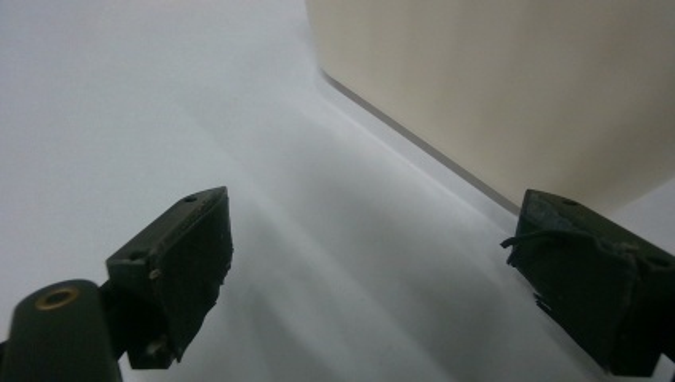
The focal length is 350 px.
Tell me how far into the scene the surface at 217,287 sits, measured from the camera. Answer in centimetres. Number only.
8.3
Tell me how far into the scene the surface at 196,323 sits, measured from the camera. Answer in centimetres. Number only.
7.3
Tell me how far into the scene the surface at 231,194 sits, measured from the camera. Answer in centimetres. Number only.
12.9
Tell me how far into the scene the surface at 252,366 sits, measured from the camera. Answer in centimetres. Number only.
9.9
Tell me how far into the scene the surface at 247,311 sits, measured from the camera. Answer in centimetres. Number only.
10.7
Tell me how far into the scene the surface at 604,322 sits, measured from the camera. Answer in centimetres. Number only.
6.6
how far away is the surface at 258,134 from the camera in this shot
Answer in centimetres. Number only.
14.4
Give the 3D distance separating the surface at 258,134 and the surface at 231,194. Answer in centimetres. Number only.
3.0
